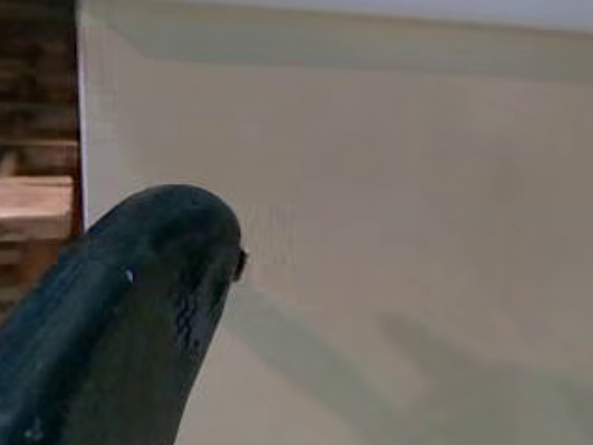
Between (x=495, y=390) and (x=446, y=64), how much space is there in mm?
246

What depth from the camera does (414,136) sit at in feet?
1.129

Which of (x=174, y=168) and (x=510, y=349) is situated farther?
(x=510, y=349)

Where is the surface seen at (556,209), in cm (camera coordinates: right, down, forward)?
(14.1, -0.7, 39.6)

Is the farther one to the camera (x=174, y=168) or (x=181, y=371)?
(x=174, y=168)

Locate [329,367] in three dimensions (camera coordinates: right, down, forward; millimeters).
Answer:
(19, 81, 430)

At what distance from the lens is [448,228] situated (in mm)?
386

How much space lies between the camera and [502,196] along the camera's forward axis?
0.380 m

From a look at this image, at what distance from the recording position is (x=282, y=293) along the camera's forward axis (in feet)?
1.270

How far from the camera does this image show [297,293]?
38.9 cm

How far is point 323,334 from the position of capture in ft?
1.352

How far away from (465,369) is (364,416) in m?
0.067

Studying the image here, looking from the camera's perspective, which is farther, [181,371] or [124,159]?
[124,159]

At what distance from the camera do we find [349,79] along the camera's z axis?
31.8cm

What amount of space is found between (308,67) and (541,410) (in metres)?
0.320

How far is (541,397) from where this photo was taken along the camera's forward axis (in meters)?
0.498

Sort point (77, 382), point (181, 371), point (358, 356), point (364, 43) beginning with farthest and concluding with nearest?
point (358, 356) → point (364, 43) → point (181, 371) → point (77, 382)

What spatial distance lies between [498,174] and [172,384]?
12.14 inches

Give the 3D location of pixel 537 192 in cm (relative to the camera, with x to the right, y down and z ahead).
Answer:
(12.7, -1.5, 38.5)

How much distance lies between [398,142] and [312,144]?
41 mm

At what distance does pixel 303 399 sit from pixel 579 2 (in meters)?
0.264

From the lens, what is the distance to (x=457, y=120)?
0.343m

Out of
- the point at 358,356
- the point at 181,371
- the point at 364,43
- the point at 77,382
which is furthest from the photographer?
the point at 358,356
